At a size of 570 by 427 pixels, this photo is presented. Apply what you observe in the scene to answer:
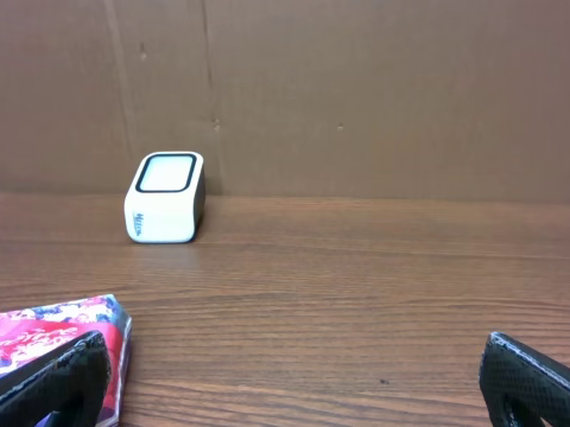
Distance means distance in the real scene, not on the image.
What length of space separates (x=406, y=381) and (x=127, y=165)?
1.797 feet

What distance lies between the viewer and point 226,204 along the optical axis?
2.029 feet

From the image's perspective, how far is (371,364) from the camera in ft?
1.04

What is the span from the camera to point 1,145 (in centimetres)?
66.2

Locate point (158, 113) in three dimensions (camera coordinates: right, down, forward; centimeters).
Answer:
(-19.9, -15.8, 60.8)

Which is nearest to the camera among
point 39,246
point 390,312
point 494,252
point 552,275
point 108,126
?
point 390,312

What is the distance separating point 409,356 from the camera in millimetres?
324

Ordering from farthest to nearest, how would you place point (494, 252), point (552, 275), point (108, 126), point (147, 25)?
point (108, 126), point (147, 25), point (494, 252), point (552, 275)

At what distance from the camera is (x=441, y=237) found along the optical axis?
0.51 m

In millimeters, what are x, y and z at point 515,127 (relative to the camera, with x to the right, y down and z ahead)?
(343, -128, 561)

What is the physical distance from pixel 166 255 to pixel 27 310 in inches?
7.32

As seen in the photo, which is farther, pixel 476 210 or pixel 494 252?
pixel 476 210

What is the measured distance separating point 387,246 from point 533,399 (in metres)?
0.42

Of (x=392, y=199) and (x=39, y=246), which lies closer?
(x=39, y=246)

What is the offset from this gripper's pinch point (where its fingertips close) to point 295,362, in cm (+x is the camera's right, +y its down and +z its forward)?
(0.7, 9.0, 22.8)

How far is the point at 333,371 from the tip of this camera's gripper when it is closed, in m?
0.24

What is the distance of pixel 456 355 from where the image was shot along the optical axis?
1.062ft

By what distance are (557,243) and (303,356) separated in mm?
376

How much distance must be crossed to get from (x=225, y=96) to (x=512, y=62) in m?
0.41

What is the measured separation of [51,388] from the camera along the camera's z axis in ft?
0.24

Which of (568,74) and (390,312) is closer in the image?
(390,312)

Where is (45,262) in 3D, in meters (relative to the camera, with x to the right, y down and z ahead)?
(-0.292, 0.060, 0.473)

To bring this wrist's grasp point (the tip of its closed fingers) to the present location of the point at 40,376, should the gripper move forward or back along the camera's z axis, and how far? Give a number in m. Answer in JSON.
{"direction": "back", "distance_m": 0.024}

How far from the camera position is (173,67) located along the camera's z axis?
1.885ft

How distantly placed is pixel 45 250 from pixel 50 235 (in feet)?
0.14

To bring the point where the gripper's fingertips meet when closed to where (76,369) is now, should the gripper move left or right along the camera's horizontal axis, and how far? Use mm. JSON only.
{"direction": "left", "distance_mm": 46}

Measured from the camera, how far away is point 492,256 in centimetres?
46.0
